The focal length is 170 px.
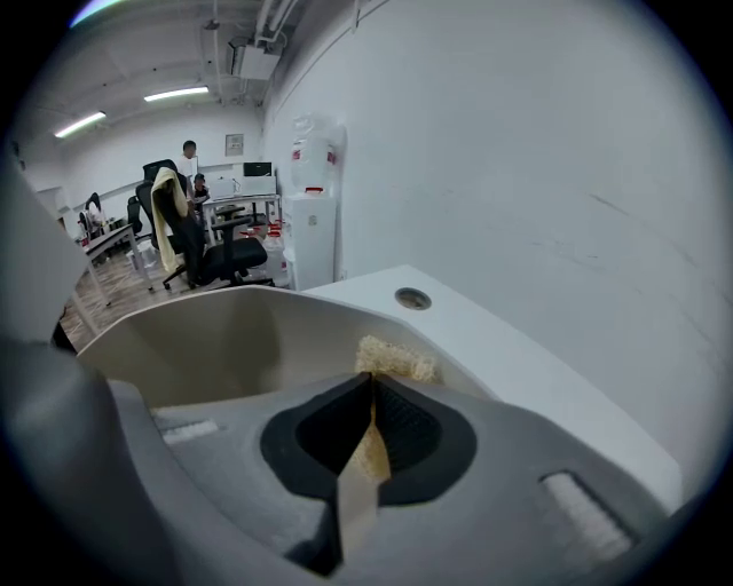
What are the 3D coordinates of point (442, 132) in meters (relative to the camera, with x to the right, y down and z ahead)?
(0.274, -0.566, 0.477)

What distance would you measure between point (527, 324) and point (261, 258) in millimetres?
1589

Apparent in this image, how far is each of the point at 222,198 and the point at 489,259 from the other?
2779 mm

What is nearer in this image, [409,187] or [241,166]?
[409,187]

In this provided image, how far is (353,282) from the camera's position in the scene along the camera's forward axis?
13.70 inches

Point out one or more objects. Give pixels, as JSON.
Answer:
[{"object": "water dispenser", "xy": [308, 218]}]

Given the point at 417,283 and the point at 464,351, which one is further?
the point at 417,283

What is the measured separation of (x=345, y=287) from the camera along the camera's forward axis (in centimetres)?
32.7

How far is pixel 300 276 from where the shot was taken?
123.7 cm

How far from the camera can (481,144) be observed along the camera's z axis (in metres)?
0.399

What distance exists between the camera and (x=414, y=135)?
564mm

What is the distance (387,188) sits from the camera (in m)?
0.748

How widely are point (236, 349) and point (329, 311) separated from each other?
9.0 cm

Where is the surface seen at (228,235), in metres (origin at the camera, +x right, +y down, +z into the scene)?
(-0.901, -0.340, 0.928)

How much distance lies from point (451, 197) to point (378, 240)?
1.394ft

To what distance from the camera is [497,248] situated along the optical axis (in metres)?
0.456

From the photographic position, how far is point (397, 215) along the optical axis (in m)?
0.742

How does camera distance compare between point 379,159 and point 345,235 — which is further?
point 345,235
